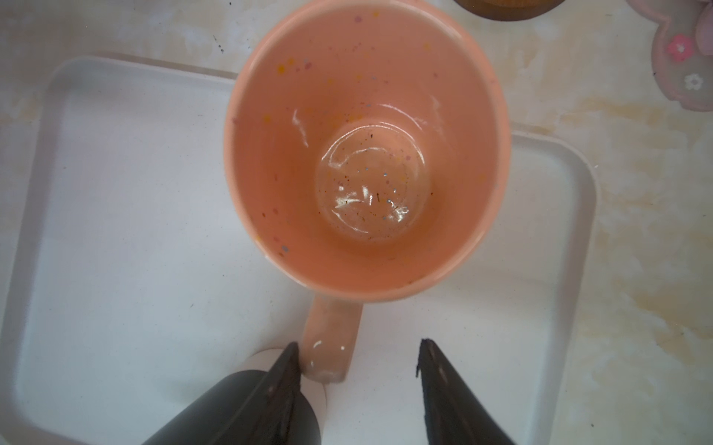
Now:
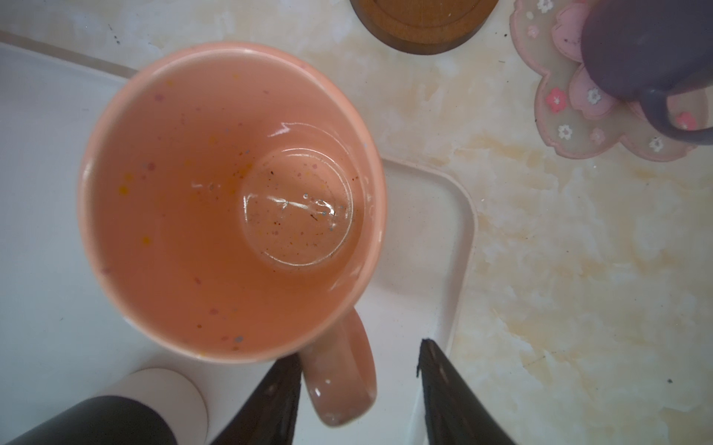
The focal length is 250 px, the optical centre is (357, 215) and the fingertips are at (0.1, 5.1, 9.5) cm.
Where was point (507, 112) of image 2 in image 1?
[620, 69]
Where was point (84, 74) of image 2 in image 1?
[198, 81]
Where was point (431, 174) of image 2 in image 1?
[541, 141]
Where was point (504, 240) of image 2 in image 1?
[624, 208]
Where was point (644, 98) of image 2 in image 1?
out of view
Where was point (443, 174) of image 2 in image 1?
[556, 140]
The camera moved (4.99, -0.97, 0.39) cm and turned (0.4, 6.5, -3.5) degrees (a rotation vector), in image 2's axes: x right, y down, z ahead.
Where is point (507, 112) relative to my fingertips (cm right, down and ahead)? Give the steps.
Same point in image 1: (620, 69)
Lens distortion: small
Corrected for the turn = (620, 69) rotated by (-0.4, -6.5, 3.5) degrees = (573, 100)
Shift in x = 573 − 507 = 66 px
Pixels from centre = 573 − 357 = 216 px
Depth = (focal length × move right − pixels from centre × move ahead) ÷ shift = (250 × 4.99 − 216 × 0.39) ÷ 66 = (1247.5 − 84.24) ÷ 66 = 1163.26 ÷ 66 = 17.6 cm
Right of the camera ≈ 10.6 cm
Down from the camera ≈ -6.8 cm
Offset = (right, down, depth) − fingertips = (10.6, -6.8, 17.6) − (0.1, 5.1, 9.5) = (10.5, -11.9, 8.1) cm
Between the fingers? no
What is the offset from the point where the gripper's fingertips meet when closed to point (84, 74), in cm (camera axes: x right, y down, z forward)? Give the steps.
Same point in image 1: (198, 81)
Lens distortion: small
Corrected for the turn = (198, 81) rotated by (-0.4, -6.5, 3.5) degrees = (165, 61)
Shift in x = 165 − 84 = 81 px
Pixels from centre = 165 − 357 = -192 px
Depth = (focal length × move right − pixels from centre × move ahead) ÷ shift = (250 × 4.99 − (-192) × 0.39) ÷ 81 = (1247.5 − (-74.88)) ÷ 81 = 1322.38 ÷ 81 = 16.3 cm
Right of the camera ≈ -17.9 cm
Down from the camera ≈ -8.6 cm
Offset = (right, down, depth) − fingertips = (-17.9, -8.6, 16.3) − (0.1, 5.1, 9.5) = (-18.0, -13.7, 6.8) cm
Between the fingers? no
